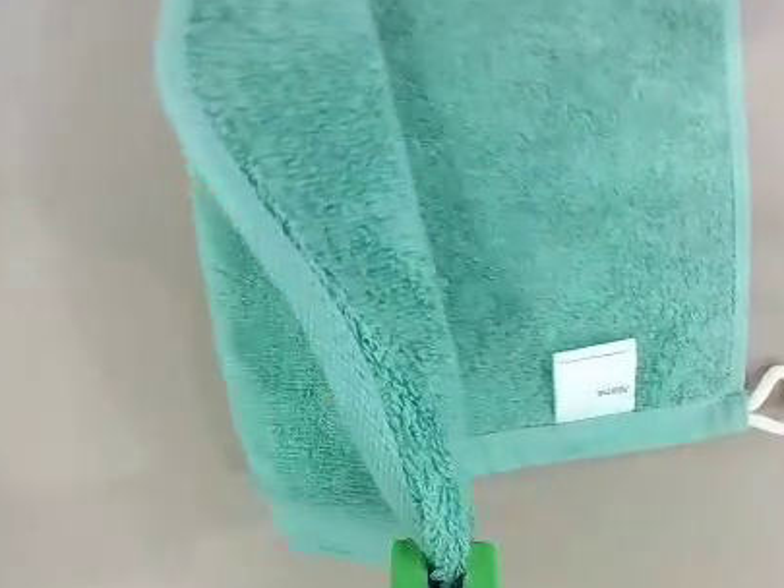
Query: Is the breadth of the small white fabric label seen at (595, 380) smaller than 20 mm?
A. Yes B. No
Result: B
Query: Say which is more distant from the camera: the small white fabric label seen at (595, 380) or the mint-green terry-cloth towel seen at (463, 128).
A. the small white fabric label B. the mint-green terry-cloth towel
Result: A
